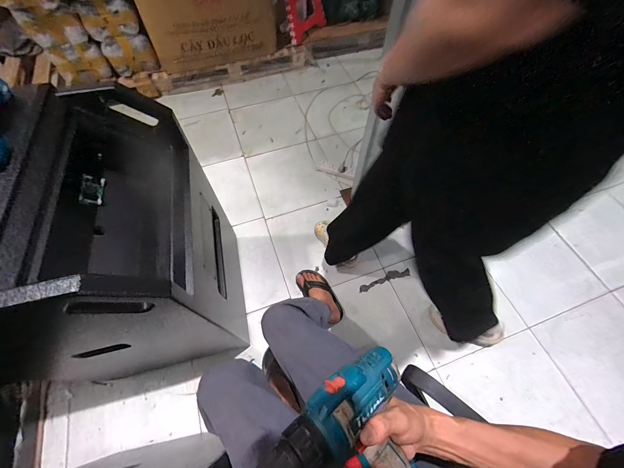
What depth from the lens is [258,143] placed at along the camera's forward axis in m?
1.427

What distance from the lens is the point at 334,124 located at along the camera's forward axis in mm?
1440

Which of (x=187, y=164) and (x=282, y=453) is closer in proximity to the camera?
(x=282, y=453)

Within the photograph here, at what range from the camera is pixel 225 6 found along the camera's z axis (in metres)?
1.265

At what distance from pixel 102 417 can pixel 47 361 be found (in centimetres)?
26.1

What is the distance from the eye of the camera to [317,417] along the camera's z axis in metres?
0.248

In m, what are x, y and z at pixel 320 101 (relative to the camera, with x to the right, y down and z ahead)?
(0.049, -0.757, 1.541)

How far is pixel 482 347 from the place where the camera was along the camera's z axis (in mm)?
958

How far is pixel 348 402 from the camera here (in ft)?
0.853

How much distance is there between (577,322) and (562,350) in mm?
144

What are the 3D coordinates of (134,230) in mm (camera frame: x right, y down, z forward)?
(-425, -9, 648)

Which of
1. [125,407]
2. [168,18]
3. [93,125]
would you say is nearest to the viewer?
[93,125]

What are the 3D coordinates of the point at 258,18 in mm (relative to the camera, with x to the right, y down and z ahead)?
(-269, -1079, 1353)

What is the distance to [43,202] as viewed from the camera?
17.32 inches

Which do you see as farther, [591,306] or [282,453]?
[591,306]

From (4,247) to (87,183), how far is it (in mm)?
290

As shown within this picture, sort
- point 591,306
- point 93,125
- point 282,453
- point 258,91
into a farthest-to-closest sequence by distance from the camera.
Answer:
point 258,91
point 591,306
point 93,125
point 282,453

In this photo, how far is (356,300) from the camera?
105.2cm

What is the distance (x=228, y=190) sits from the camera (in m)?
1.296

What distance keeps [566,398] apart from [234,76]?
6.910 ft

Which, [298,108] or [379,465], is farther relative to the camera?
[298,108]

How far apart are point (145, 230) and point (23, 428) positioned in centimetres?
78.5

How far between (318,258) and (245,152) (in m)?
0.696
